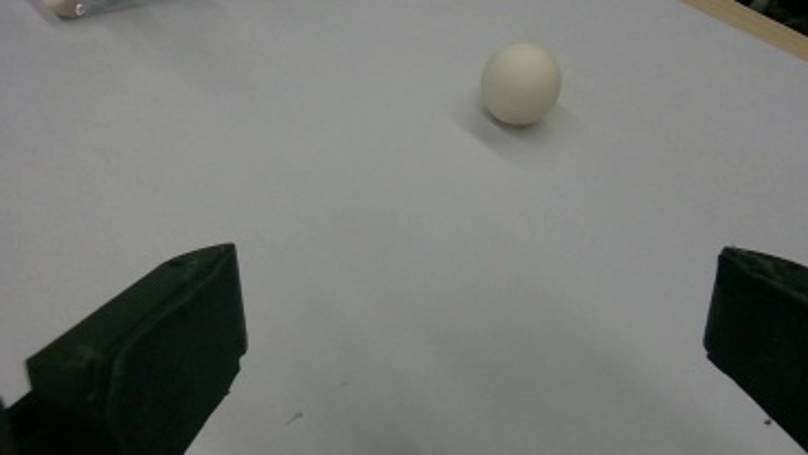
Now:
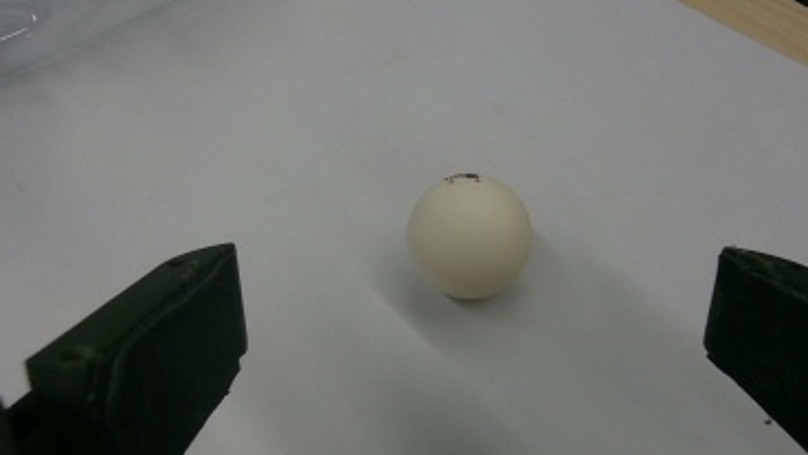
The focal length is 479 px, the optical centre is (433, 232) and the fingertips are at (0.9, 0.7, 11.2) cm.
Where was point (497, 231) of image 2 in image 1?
[541, 75]
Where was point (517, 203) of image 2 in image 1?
[555, 64]
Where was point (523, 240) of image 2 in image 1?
[555, 85]
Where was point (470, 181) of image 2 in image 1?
[526, 45]
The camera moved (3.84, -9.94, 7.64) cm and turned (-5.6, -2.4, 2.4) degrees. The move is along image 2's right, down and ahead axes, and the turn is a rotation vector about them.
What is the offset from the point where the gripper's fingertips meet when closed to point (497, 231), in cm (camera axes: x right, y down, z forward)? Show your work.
Same point in image 1: (541, 75)
Lens distortion: small
Corrected for the turn = (541, 75) rotated by (5.6, 2.4, -2.4) degrees = (559, 14)
Disparity in y = 14 − 231 = -217 px
Pixels from centre = 14 − 232 = -218 px
Depth = (focal length × move down − pixels from centre × move ahead) ÷ disparity = (479 × (-9.94) − (-218) × 7.64) ÷ (-217) = (-4761.26 − (-1665.52)) ÷ (-217) = -3095.74 ÷ (-217) = 14.3 cm
Right of the camera = (x − centre x) × depth ÷ focal length = (497 − 433) × 14.3 ÷ 479 = 1.9 cm
Down from the camera = (y − centre y) × depth ÷ focal length = (231 − 232) × 14.3 ÷ 479 = 0.0 cm
From the fingertips = (right, down, depth) − fingertips = (1.9, 0.0, 14.3) − (0.9, 0.7, 11.2) = (1.0, -0.7, 3.1) cm
Is that point where the fingertips would close? no
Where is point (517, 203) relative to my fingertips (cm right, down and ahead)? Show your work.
Same point in image 1: (555, 64)
Lens distortion: small
Corrected for the turn = (555, 64) rotated by (5.6, 2.4, -2.4) degrees = (574, 1)
Disparity in y = 1 − 203 = -202 px
Pixels from centre = 1 − 232 = -231 px
Depth = (focal length × move down − pixels from centre × move ahead) ÷ disparity = (479 × (-9.94) − (-231) × 7.64) ÷ (-202) = (-4761.26 − (-1764.84)) ÷ (-202) = -2996.42 ÷ (-202) = 14.8 cm
Right of the camera = (x − centre x) × depth ÷ focal length = (517 − 433) × 14.8 ÷ 479 = 2.6 cm
Down from the camera = (y − centre y) × depth ÷ focal length = (203 − 232) × 14.8 ÷ 479 = -0.9 cm
From the fingertips = (right, down, depth) − fingertips = (2.6, -0.9, 14.8) − (0.9, 0.7, 11.2) = (1.7, -1.6, 3.6) cm
Is that point where the fingertips would close? no
